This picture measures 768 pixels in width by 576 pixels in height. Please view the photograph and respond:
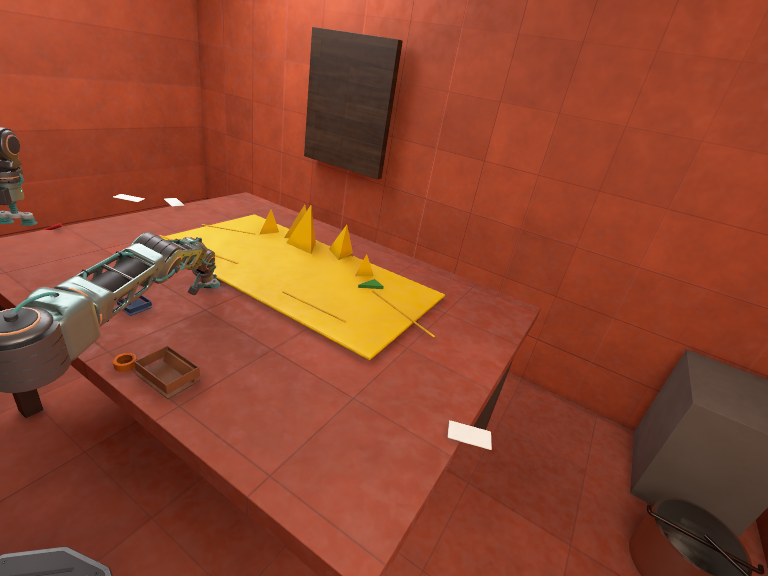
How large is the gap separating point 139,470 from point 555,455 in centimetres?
189.3

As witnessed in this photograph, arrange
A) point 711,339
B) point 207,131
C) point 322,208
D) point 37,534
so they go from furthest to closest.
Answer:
point 207,131 > point 322,208 > point 711,339 > point 37,534

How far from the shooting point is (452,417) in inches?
42.74

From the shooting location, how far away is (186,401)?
0.992 metres

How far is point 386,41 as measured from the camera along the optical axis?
220.2 cm

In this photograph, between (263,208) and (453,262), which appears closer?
(263,208)

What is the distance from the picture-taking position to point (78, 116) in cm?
259.5

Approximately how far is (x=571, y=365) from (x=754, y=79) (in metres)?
1.522

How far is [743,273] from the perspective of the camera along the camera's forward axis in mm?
1806

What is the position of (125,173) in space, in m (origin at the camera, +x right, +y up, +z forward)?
(-1.880, 0.833, 2.965)

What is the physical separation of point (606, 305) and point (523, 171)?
32.75 inches

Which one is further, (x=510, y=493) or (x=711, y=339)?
(x=711, y=339)

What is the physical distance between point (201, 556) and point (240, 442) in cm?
81.7

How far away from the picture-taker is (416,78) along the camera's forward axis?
228.3 centimetres

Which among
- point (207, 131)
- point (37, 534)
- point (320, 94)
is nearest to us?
point (37, 534)

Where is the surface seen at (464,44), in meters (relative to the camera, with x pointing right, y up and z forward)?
(0.414, 1.251, 2.095)

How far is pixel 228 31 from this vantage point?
287.2 centimetres

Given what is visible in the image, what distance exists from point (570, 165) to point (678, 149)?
0.435 metres

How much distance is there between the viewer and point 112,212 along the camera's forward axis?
117.74 inches

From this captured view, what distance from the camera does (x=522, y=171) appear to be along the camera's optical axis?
2.151 m

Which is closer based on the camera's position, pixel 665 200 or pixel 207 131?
pixel 665 200

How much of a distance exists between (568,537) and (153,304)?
5.992 ft

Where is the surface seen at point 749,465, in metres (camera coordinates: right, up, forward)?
(1.447, -0.703, 1.614)
